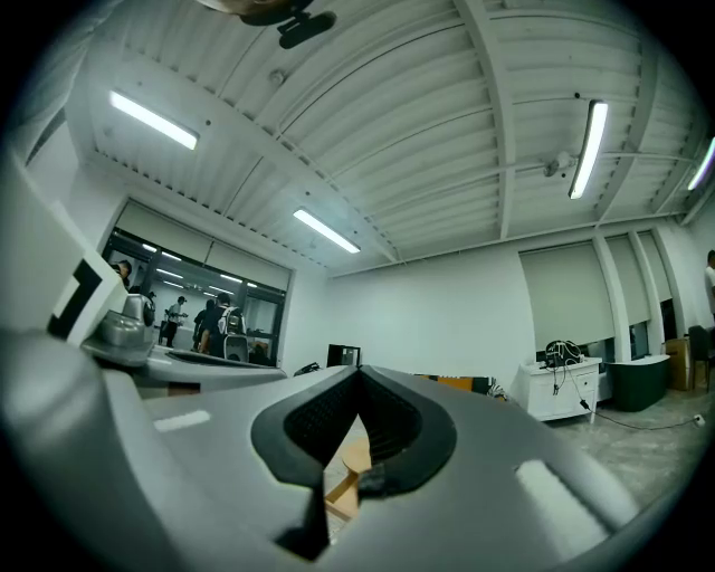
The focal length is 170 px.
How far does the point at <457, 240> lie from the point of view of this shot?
2.51m
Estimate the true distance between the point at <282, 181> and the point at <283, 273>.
2.16m
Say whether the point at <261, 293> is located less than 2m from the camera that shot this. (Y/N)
N
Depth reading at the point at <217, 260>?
2.46m
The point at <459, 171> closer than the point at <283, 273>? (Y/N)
Y
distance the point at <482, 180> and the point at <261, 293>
3.97m
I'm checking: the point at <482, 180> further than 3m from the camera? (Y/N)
N
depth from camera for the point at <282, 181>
1.73m
